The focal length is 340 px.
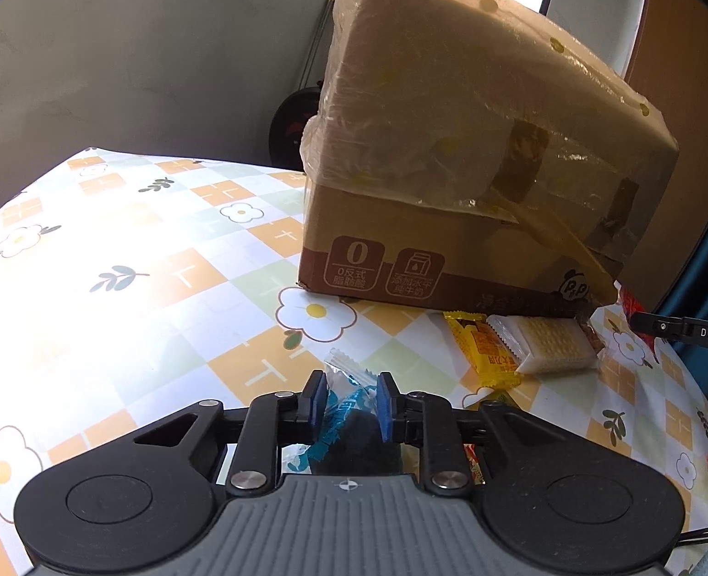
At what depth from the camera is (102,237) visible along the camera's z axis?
0.774 ft

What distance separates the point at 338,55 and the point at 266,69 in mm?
1289

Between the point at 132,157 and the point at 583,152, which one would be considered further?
the point at 132,157

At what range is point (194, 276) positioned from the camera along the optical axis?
0.759 feet

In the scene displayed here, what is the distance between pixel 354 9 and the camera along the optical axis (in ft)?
0.44

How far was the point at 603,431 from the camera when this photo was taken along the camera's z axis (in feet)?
0.66

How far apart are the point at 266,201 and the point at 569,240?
0.939ft

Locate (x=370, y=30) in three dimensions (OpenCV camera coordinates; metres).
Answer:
(0.008, -0.132, 0.139)

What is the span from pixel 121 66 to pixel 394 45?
3.363ft

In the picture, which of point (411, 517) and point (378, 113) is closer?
point (411, 517)

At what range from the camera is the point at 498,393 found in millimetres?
213

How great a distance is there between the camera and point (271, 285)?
24.4 cm

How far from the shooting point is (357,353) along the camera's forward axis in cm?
21.4

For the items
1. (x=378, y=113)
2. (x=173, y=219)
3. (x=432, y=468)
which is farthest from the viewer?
(x=173, y=219)

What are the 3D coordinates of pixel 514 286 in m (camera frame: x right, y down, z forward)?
(0.128, -0.002, 0.253)

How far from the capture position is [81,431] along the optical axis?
4.68 inches

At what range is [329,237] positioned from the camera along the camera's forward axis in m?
0.22

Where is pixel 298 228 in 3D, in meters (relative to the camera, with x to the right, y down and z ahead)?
(-0.053, -0.057, 0.318)

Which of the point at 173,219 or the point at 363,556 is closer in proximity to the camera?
the point at 363,556

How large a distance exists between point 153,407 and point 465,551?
16.2cm

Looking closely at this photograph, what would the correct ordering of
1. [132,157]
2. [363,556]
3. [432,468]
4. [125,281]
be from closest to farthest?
[363,556] → [432,468] → [125,281] → [132,157]

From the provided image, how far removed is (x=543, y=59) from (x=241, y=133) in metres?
1.34

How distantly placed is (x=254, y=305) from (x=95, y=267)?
5.32 inches
